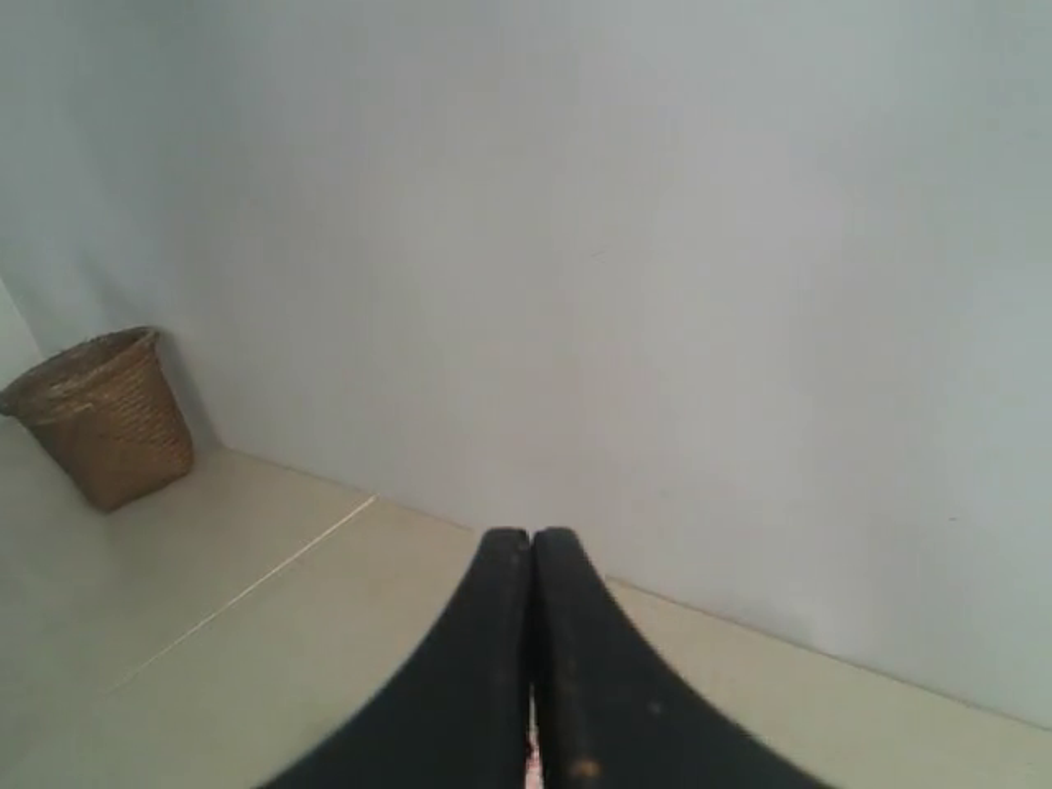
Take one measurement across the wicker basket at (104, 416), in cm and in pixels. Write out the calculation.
Actual size: about 20.7 cm
Edges: (69, 349), (136, 498)
Apparent size = sqrt((136 - 69)^2 + (498 - 349)^2) = 163 px
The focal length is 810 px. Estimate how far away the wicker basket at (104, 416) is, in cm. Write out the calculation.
Depth = focal length * actual size / apparent size = 810 * 20.7 / 163 = 102.9 cm
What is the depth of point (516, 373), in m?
0.701
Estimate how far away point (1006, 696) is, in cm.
57.3
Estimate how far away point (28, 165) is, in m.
1.044
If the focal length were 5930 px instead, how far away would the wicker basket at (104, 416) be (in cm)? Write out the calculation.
Depth = focal length * actual size / apparent size = 5930 * 20.7 / 163 = 753.1 cm
